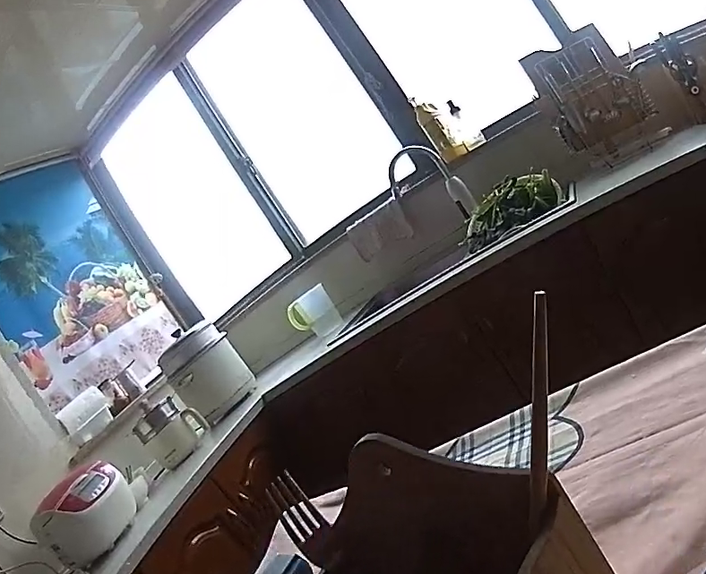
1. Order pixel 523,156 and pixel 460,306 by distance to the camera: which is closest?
pixel 460,306
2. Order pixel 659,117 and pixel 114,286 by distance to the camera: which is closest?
pixel 659,117
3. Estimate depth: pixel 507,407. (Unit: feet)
4.6 ft
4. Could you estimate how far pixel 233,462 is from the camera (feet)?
4.8 ft
